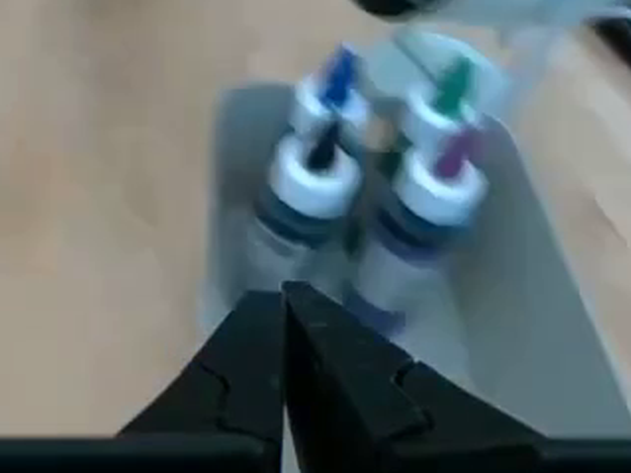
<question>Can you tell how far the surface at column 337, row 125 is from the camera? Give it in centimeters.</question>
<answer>22.8</answer>
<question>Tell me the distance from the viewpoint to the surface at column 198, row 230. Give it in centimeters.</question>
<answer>33.0</answer>
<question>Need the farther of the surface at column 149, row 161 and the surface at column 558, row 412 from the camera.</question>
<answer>surface at column 149, row 161</answer>
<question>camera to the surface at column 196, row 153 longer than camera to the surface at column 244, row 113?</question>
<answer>yes</answer>
